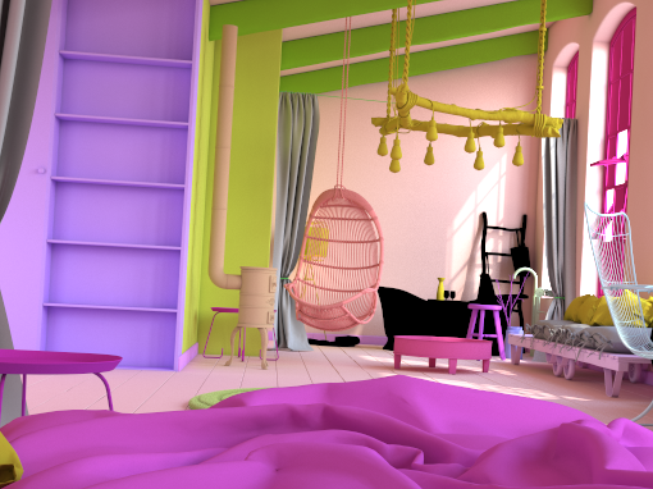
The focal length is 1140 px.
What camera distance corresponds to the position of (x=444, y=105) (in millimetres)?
9425

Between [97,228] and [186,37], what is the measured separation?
162 cm

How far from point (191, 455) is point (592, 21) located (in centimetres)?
1103

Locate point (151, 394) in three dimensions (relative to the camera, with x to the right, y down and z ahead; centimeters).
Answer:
(-103, 90, 689)

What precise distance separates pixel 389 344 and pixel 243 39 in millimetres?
4067

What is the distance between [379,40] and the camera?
39.7 feet

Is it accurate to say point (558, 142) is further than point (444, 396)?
Yes

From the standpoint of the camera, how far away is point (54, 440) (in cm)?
202

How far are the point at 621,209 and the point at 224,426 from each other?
387 inches

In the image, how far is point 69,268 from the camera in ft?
29.1

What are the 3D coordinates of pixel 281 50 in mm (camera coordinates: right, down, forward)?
(-427, -1856, 10977)

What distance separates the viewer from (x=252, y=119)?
431 inches

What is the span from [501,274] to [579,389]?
18.5 ft

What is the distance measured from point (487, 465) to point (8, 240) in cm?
725

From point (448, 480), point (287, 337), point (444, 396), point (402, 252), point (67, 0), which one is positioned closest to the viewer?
point (448, 480)

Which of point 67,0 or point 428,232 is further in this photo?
point 428,232

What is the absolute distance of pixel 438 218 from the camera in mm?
14278

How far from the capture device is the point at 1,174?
4.19m

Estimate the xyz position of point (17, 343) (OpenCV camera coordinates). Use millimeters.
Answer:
(-2256, 730, 8576)

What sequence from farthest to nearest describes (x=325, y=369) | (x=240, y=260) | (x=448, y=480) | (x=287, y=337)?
(x=287, y=337), (x=240, y=260), (x=325, y=369), (x=448, y=480)

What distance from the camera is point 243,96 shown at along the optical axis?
10.9 meters

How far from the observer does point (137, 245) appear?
8668 mm

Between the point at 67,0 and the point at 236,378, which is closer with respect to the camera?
the point at 236,378
